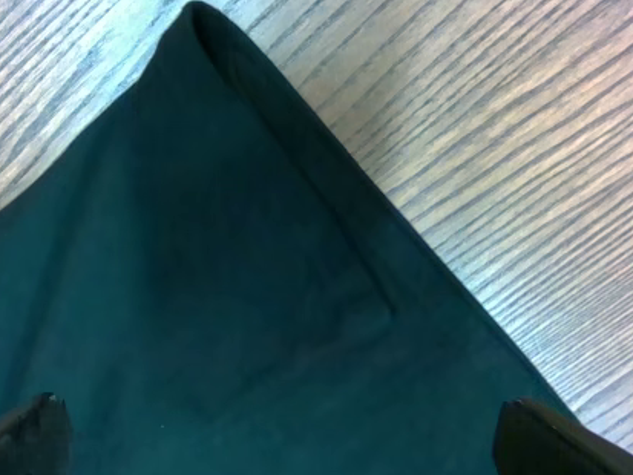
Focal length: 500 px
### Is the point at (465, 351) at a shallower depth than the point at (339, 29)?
nope

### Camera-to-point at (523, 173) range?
9.0 in

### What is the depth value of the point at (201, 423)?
9.9 in

